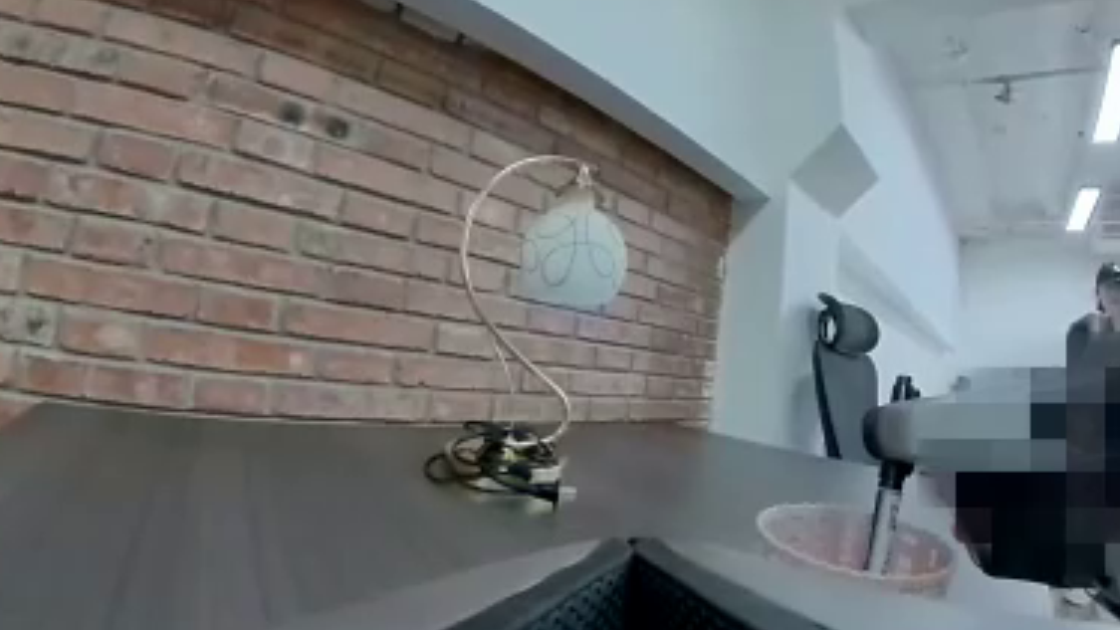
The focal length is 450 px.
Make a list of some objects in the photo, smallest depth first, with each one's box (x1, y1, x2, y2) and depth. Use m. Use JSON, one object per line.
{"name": "white desk lamp", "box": [427, 155, 627, 505], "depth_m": 0.503}
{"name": "black office chair", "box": [812, 296, 881, 463], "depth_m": 1.192}

